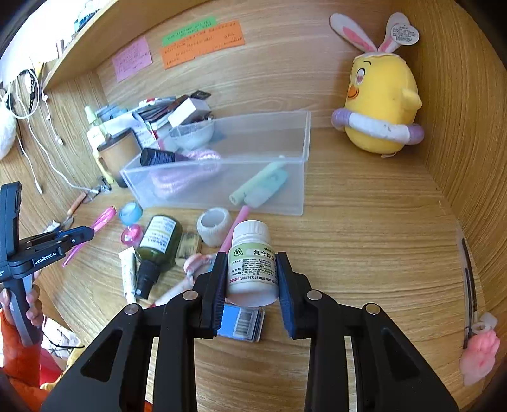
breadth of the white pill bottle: 26 mm
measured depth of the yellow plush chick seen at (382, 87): 181 mm
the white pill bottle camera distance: 93 mm
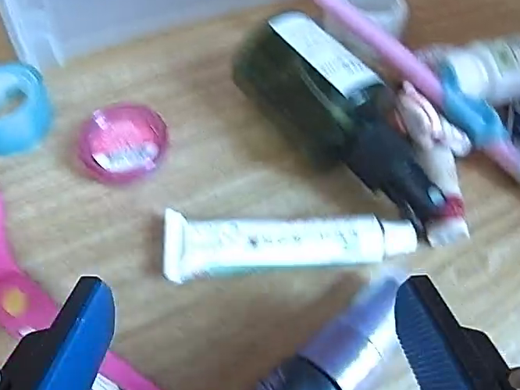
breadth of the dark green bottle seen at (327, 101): 38 mm
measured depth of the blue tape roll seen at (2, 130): 176 mm
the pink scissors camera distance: 142 mm
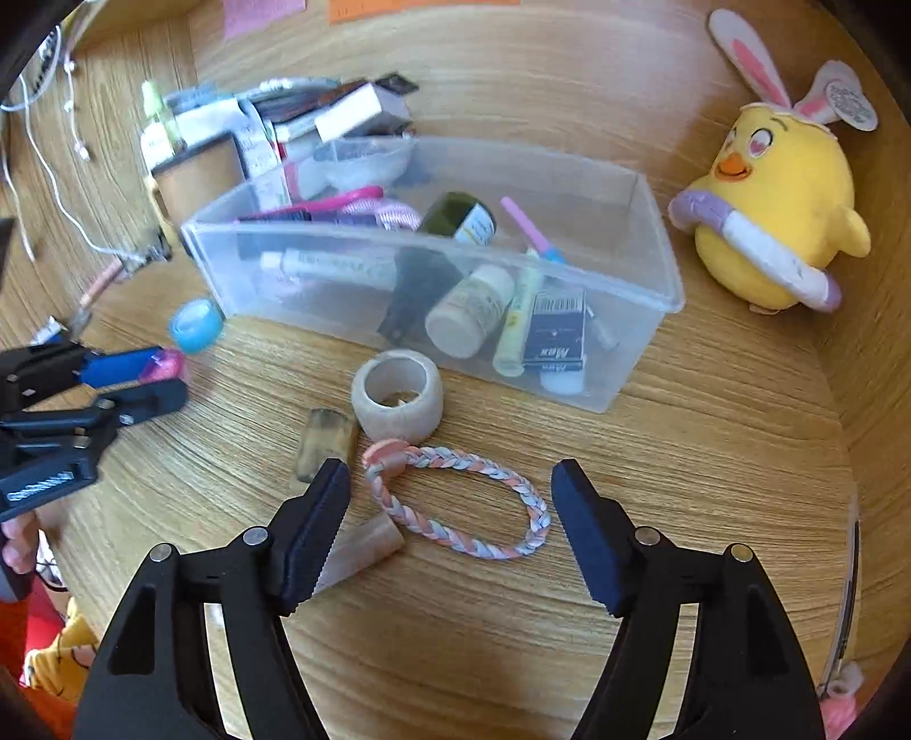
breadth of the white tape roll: 37 mm
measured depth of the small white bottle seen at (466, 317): 142 mm
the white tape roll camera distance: 155 mm
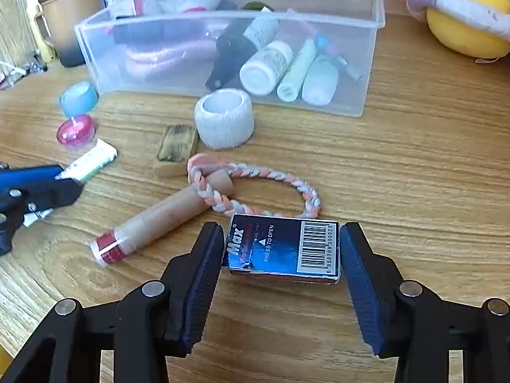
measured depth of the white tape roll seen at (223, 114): 182 mm
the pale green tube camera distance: 215 mm
